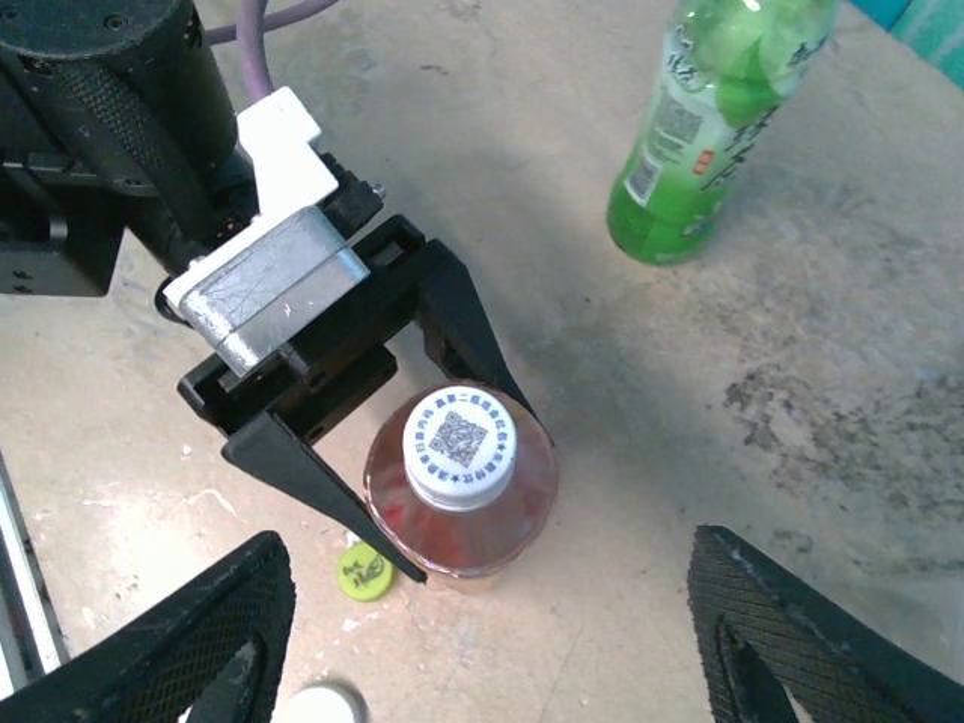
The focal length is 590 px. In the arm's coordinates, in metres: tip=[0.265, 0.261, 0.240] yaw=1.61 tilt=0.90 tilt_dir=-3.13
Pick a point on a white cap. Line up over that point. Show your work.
White cap: pixel (461, 442)
Spot straight below the gripper: (477, 601)
Offset right in the picture ≈ -0.006 m
Offset up in the picture ≈ 0.032 m
Picture right, in the arm's axes = (cos(yaw), sin(yaw)) = (cos(1.61), sin(1.61)) = (-0.039, 0.999)
Picture up, in the arm's axes = (-sin(yaw), cos(yaw)) = (-0.999, -0.039)
Move = offset right × picture right + offset up × picture up = -0.006 × (-0.039, 0.999) + 0.032 × (-0.999, -0.039) = (-0.032, -0.007) m
Goal = tip + move = (0.265, 0.261) + (-0.032, -0.007) = (0.233, 0.254) m
Distance to move = √((-0.032)² + (-0.007)²) = 0.033 m
Lined up to begin with (within 0.02 m)? 0.033 ≥ 0.02, so no
